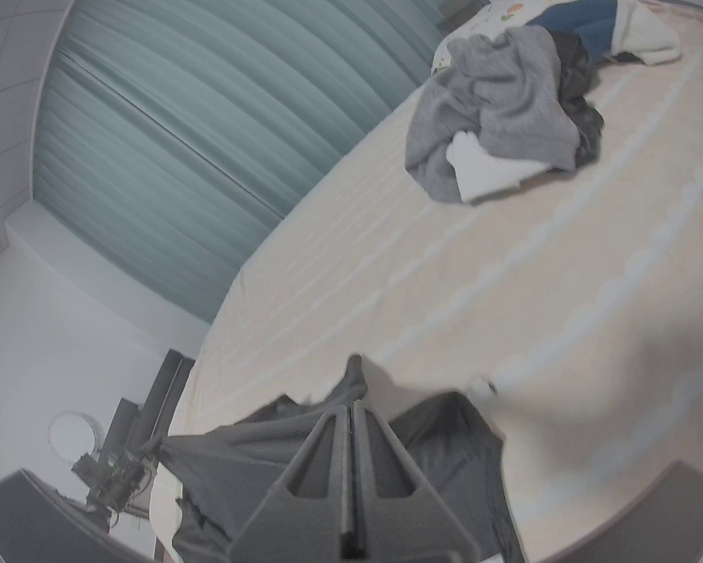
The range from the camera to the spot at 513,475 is 3.7 in.
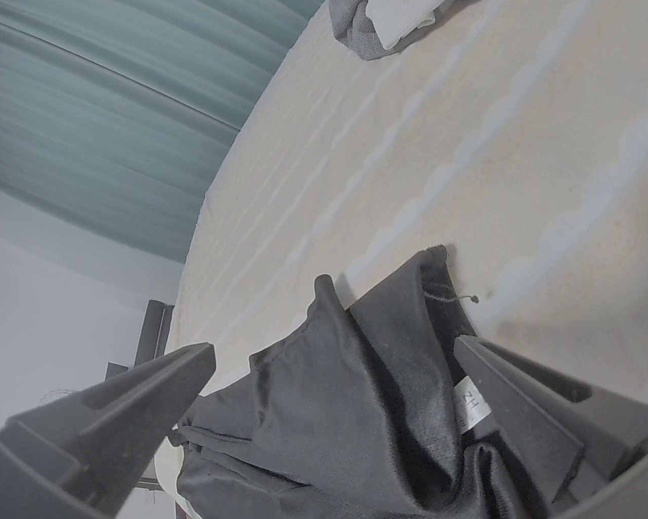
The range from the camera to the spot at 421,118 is 7.0 in.
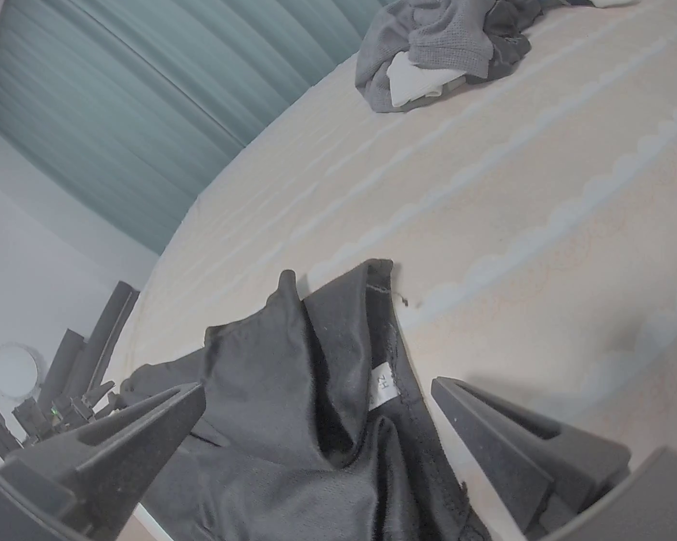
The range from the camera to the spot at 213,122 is 52.1 in.
